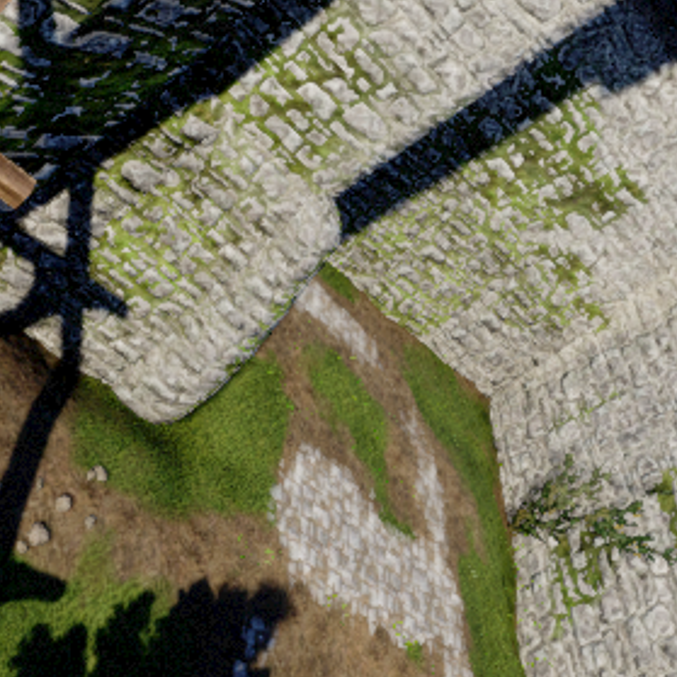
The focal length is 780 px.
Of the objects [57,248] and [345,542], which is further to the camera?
[345,542]

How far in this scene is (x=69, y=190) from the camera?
13524 mm

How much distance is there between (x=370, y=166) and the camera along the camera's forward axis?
47.4 feet

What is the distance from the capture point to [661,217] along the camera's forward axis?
25.6 meters

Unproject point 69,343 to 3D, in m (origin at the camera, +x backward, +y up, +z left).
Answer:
(-15.74, 0.02, 5.38)

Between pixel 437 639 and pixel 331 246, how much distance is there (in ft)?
37.0

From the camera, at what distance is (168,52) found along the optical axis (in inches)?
417

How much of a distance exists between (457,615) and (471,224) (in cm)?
1144

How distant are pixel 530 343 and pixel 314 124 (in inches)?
696

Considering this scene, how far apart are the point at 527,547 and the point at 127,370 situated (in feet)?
52.4

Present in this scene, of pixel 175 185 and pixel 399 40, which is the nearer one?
pixel 399 40

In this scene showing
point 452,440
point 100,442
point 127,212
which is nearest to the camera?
point 127,212

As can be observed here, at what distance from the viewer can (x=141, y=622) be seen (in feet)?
48.2

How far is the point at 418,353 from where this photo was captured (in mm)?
27268

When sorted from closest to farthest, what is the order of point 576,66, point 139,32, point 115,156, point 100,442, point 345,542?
point 139,32, point 115,156, point 100,442, point 345,542, point 576,66

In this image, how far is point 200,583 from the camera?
16.0 metres

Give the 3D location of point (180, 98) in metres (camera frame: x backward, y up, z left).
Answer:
(-12.83, 4.17, 2.72)

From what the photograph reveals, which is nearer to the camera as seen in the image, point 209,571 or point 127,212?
point 127,212

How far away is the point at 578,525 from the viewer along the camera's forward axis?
25.9 meters

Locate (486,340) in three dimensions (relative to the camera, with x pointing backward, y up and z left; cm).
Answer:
(-2857, 11, -535)

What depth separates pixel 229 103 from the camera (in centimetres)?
1333

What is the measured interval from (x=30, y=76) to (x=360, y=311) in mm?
16441

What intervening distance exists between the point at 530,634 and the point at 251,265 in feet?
53.2
